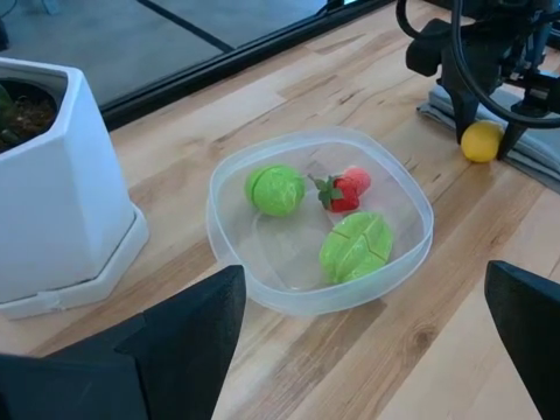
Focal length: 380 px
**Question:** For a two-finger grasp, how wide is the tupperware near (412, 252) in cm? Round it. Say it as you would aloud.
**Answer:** eighteen centimetres

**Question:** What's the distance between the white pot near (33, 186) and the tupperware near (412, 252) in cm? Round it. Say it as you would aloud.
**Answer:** twenty-five centimetres

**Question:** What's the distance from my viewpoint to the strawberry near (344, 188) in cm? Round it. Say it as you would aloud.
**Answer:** thirty-five centimetres

